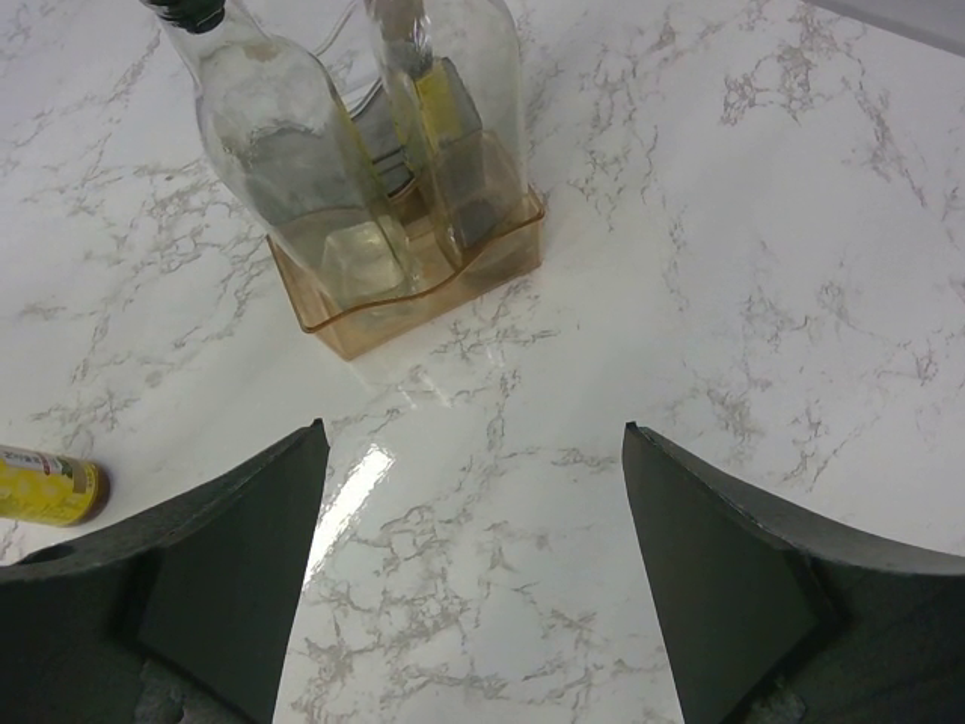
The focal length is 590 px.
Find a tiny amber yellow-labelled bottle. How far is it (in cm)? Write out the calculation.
Position in the image: (45, 489)
Edge pixels: (45, 524), (56, 455)
Size in the image = sqrt((56 - 45)**2 + (524 - 455)**2) = 70 px
Real size ~ 4.2 cm
Depth = focal length * real size / size in the image = 590 * 4.2 / 70 = 35.4 cm
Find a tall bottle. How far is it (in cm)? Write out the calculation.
Position in the image: (279, 136)
Edge pixels: (219, 174), (344, 112)
Size in the image = sqrt((344 - 219)**2 + (174 - 112)**2) = 140 px
Real size ~ 6.1 cm
Depth = focal length * real size / size in the image = 590 * 6.1 / 140 = 25.7 cm
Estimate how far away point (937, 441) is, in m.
0.340
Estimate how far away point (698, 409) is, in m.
0.364
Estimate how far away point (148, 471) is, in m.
0.398
